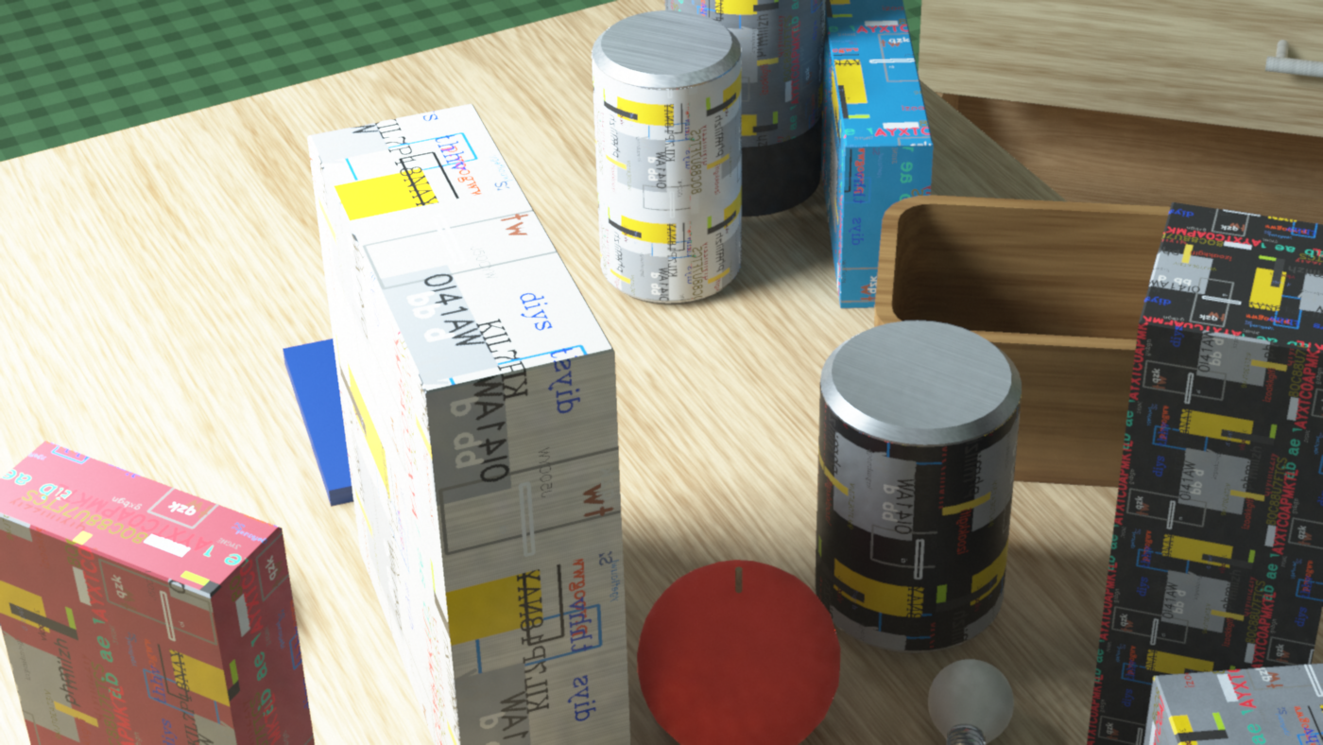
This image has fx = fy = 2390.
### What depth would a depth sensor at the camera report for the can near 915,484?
approx. 34.0 inches

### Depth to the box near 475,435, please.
approx. 29.4 inches

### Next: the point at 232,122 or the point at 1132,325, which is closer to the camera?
the point at 1132,325

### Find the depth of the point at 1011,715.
approx. 34.2 inches

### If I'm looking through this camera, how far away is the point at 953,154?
approx. 47.4 inches

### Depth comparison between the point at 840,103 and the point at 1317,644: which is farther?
the point at 840,103

